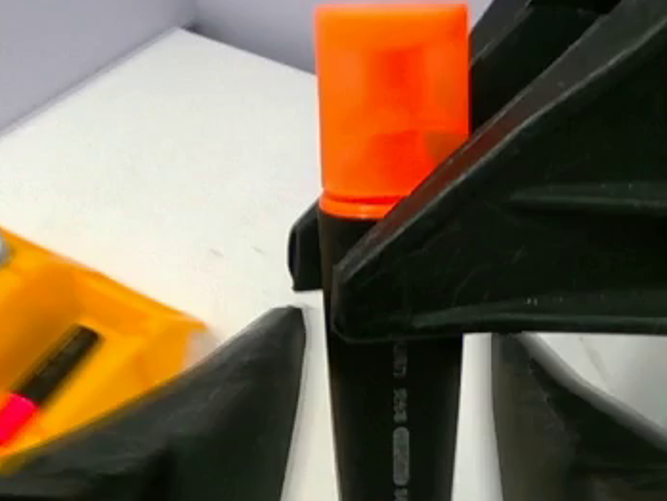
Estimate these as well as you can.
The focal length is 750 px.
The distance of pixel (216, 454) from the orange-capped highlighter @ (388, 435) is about six centimetres.
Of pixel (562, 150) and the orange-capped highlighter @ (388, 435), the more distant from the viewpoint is the orange-capped highlighter @ (388, 435).
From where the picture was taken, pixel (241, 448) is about eleven centimetres away.
